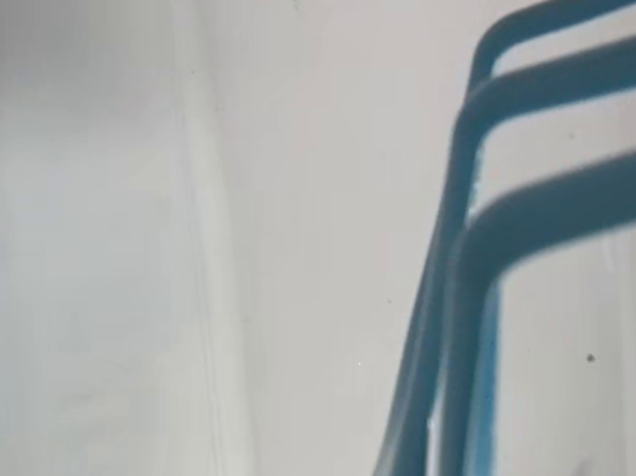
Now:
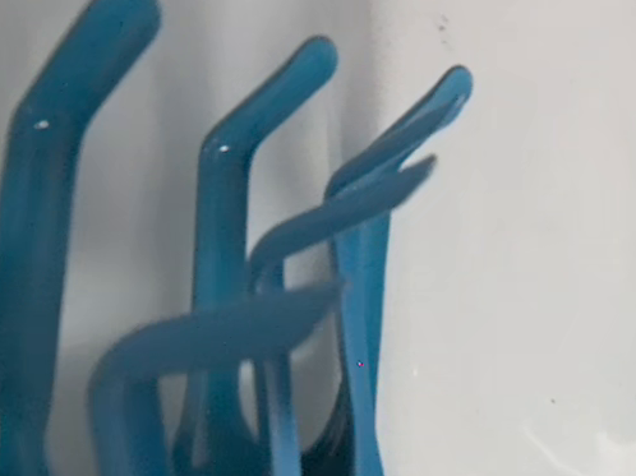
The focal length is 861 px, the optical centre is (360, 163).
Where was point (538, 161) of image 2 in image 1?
[372, 103]
